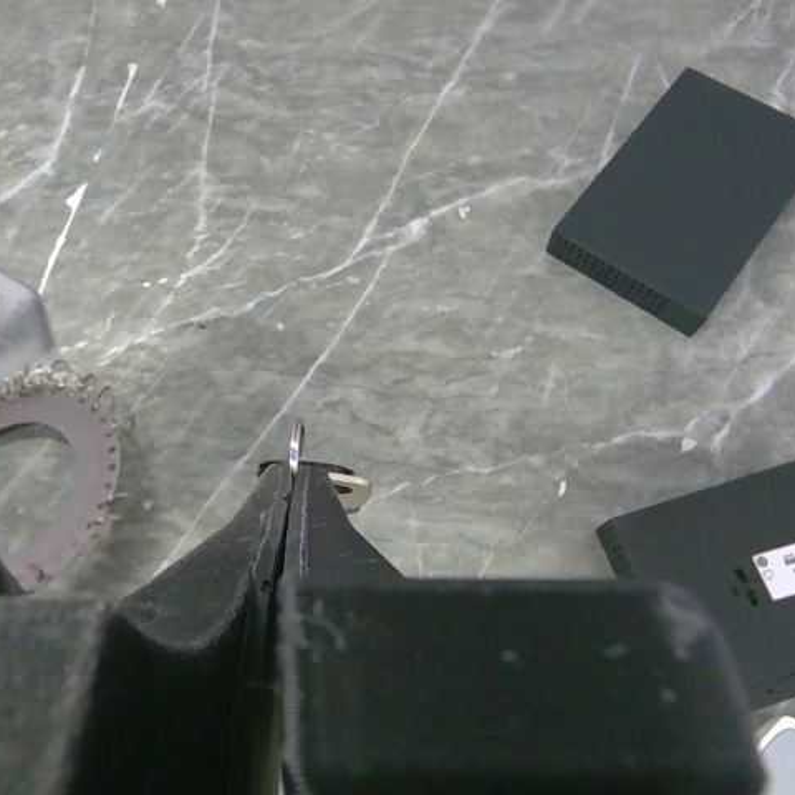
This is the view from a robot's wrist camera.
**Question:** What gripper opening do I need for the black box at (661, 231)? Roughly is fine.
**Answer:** 10 centimeters

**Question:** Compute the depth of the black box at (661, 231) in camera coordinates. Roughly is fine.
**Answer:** 42 centimeters

